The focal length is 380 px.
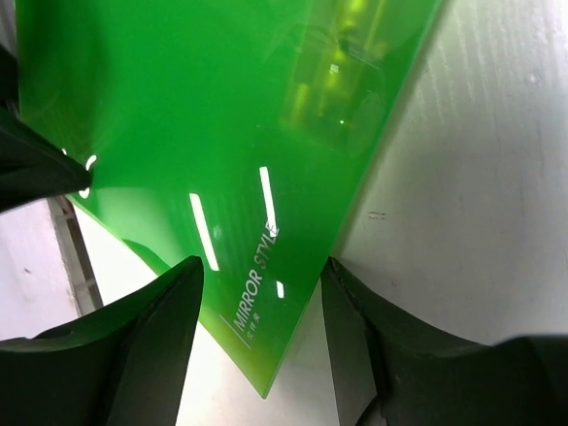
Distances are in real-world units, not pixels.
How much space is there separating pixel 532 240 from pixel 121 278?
0.213 meters

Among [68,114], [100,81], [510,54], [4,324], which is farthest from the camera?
[4,324]

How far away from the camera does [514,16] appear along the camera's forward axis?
0.098 metres

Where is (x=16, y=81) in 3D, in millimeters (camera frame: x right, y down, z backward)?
(-173, -85, -242)

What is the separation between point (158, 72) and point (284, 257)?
0.100 metres

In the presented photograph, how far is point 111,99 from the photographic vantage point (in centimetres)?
19.4

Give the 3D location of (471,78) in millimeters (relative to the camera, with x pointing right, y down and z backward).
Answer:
(52, -37, -106)

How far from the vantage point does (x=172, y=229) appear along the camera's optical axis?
191 mm

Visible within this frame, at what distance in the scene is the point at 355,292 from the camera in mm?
106

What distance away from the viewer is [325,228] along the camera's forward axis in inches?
5.60

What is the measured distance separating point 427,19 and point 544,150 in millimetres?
48

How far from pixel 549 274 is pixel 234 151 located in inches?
4.54

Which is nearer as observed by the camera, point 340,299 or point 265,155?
point 340,299

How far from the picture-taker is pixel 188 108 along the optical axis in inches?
6.53

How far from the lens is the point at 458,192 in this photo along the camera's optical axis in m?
0.114

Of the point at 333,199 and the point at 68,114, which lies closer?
the point at 333,199

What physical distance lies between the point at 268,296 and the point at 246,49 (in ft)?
0.326

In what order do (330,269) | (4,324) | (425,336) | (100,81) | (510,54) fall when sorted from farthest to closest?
(4,324)
(100,81)
(330,269)
(510,54)
(425,336)

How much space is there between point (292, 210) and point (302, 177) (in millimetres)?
14

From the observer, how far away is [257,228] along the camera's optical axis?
0.524ft

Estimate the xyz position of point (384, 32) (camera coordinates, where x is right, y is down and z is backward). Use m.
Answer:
(0.030, -0.054, -0.114)

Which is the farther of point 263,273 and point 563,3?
point 263,273

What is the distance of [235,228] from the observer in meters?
0.167
